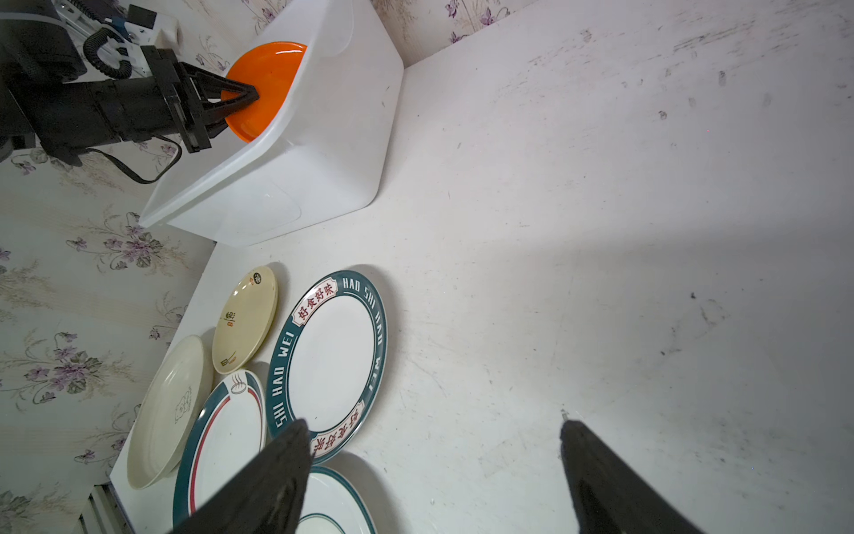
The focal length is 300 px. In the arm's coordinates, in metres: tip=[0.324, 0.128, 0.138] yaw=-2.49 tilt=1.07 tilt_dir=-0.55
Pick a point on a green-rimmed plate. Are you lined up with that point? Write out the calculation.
Green-rimmed plate: pixel (327, 364)
Spot straight below the gripper: (542, 438)
Gap right in the image ≈ -0.216 m
Gap up in the image ≈ 0.064 m
Image right, in the arm's axes = (cos(yaw), sin(yaw)) = (cos(-2.49), sin(-2.49)) = (-0.795, -0.606)
Image up, in the arm's axes = (-sin(yaw), cos(yaw)) = (0.606, -0.795)
Move = gap right × image right + gap up × image up = -0.216 × (-0.795, -0.606) + 0.064 × (0.606, -0.795) = (0.211, 0.080) m
New position = tip + move = (0.324, 0.128) + (0.211, 0.080) = (0.535, 0.208) m
Length of the move = √(0.211² + 0.080²) = 0.226 m
Lined up (within 0.02 m)? 0.226 ≥ 0.02, so no
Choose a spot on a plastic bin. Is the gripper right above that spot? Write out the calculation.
Plastic bin: pixel (238, 193)
Spot straight below the gripper: (542, 438)
Gap right in the image ≈ -0.290 m
Gap up in the image ≈ 0.240 m
Image right, in the arm's axes = (cos(yaw), sin(yaw)) = (cos(-2.49), sin(-2.49)) = (-0.795, -0.606)
Image up, in the arm's axes = (-sin(yaw), cos(yaw)) = (0.606, -0.795)
Move = gap right × image right + gap up × image up = -0.290 × (-0.795, -0.606) + 0.240 × (0.606, -0.795) = (0.376, -0.015) m
New position = tip + move = (0.324, 0.128) + (0.376, -0.015) = (0.700, 0.113) m
Length of the move = √(0.376² + (-0.015)²) = 0.376 m
Lined up (within 0.02 m)? 0.376 ≥ 0.02, so no
